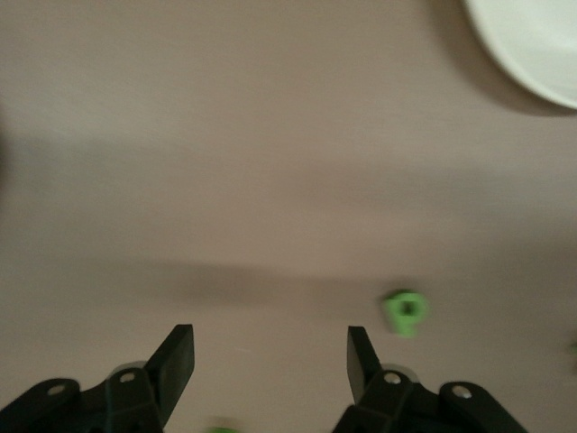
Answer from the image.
**what sideways move puts the gripper in line with the plate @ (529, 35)?**
right 16 centimeters

**vertical gripper-frame offset to the plate?**
up 17 centimeters

**How far does the hand need to go straight ahead to be even with the plate?**
6 centimeters

